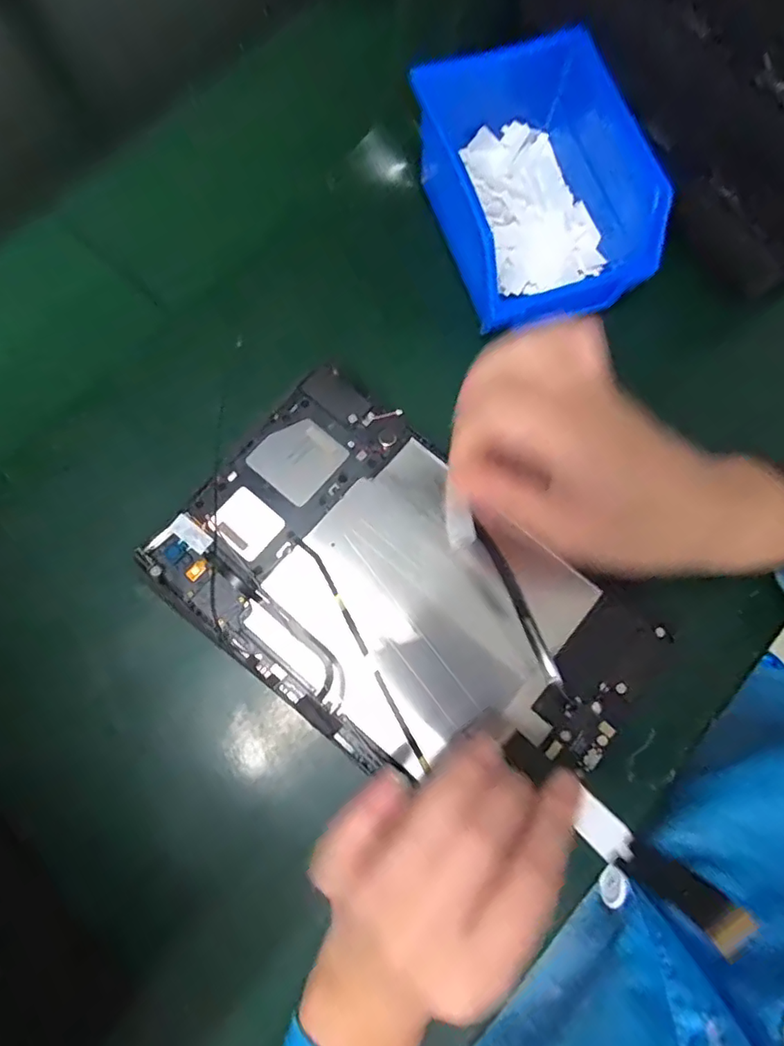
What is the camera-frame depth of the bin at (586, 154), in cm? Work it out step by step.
Opposite edges: (523, 42), (590, 313)
Real span across the line of sight ~ 16.8 cm
Span in the image = sqrt((590 - 523)**2 + (313 - 42)**2) = 279 px
Focal length ~ 550 px
Depth = focal length * real span / span in the image = 550 * 16.8 / 279 = 33.1 cm
